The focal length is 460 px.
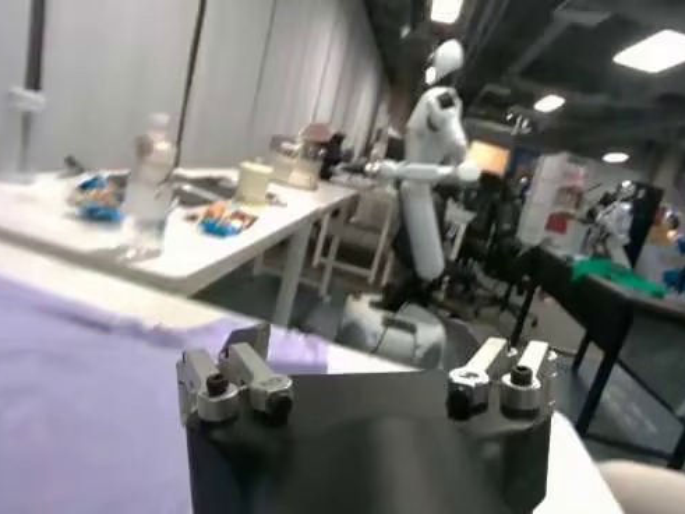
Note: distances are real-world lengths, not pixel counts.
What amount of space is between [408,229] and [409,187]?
0.21 metres

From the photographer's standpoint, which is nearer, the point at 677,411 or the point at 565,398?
the point at 677,411

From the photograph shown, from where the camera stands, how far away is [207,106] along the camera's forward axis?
10.639 feet

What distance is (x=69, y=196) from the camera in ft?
3.25

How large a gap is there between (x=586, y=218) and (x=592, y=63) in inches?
92.97

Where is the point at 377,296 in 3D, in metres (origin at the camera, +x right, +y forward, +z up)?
(0.194, 2.514, -0.217)

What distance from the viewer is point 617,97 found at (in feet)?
20.28

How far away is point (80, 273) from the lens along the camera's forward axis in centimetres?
64.8

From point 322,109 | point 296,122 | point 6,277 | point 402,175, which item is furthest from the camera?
point 322,109

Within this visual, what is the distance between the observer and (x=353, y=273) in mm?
3909

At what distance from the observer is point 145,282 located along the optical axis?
28.54 inches

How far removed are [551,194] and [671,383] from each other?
8.830ft

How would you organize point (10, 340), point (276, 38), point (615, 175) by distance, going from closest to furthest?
point (10, 340) < point (276, 38) < point (615, 175)

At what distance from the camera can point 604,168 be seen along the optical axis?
6.67 metres

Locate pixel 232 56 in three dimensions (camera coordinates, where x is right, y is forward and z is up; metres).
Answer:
(-0.782, 3.358, 1.428)

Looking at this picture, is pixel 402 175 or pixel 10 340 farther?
pixel 402 175

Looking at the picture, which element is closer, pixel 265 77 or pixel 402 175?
pixel 402 175

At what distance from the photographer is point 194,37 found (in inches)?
110.70

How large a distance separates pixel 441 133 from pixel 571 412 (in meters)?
1.69

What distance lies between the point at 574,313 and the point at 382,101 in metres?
6.27

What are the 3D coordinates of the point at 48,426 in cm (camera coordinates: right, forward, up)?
(-22.7, 36.7, -13.1)

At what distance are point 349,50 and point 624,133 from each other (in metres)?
4.17

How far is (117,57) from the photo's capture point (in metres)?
2.33
